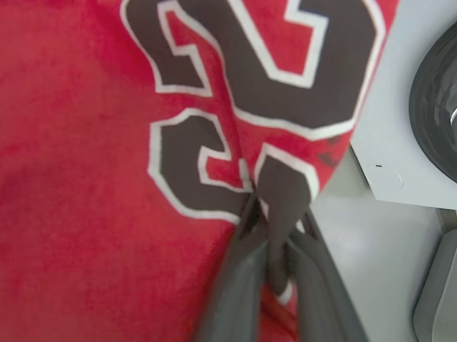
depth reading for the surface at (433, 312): 89.2 cm.
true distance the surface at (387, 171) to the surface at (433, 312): 61.1 cm.
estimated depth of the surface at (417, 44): 46.6 cm.
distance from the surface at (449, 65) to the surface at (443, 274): 87.7 cm.
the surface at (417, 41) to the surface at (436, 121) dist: 15.9 cm.
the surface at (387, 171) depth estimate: 66.7 cm.
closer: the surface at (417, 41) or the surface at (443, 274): The surface at (417, 41).
